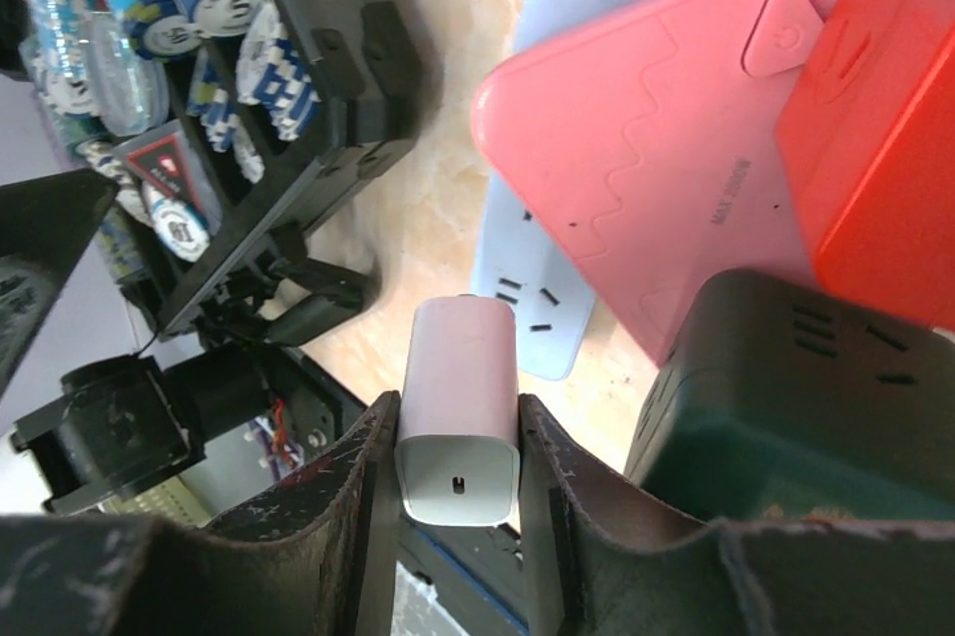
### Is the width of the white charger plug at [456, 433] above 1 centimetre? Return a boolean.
true

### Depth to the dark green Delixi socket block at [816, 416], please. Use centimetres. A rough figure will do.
9 centimetres

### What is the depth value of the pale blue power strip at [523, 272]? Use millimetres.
192 millimetres

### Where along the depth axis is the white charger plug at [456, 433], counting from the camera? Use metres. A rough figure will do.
0.12 metres

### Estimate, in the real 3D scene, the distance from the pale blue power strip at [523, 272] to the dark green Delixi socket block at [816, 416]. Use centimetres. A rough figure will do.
11 centimetres

